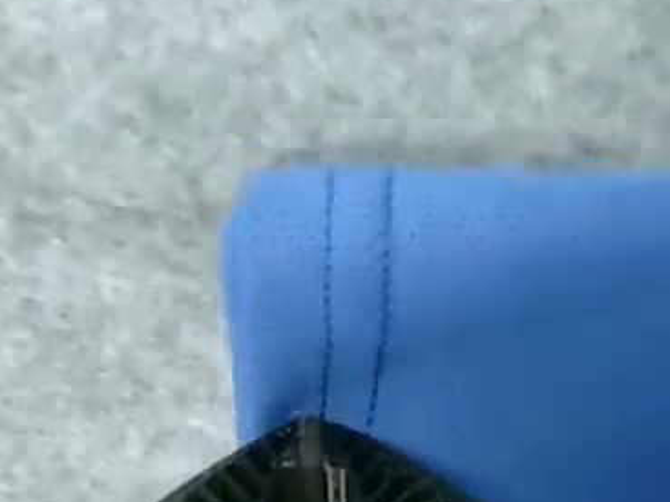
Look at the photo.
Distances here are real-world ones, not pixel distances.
The point at (532,134) and the point at (661,115) sit about 0.016 metres from each other.
From the look of it, the point at (139,216) is 0.110 metres from the camera.
As the crow flies, the point at (139,216) to the point at (329,420) is 0.040 metres.
The point at (221,112) sits 0.106 metres from the camera.
The camera is separated from the point at (532,134) by 0.104 metres.
Looking through the camera, the point at (437,376) is about 0.119 metres away.
The point at (437,376) and the point at (221,112) sit about 0.048 metres from each other.
